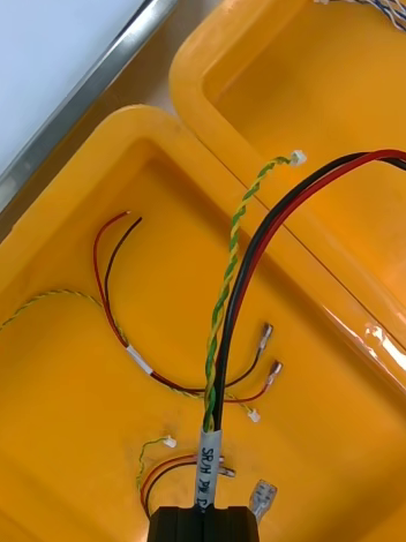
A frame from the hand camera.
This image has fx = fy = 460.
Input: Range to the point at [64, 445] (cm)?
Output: 31.5 cm.
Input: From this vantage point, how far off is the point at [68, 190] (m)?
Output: 0.221 m.
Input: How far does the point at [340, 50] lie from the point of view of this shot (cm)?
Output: 27.1 cm.
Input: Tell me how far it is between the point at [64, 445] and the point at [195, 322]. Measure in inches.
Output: 5.2 in.
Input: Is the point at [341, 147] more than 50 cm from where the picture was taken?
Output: No.
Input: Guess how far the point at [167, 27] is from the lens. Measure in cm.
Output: 27.2 cm.
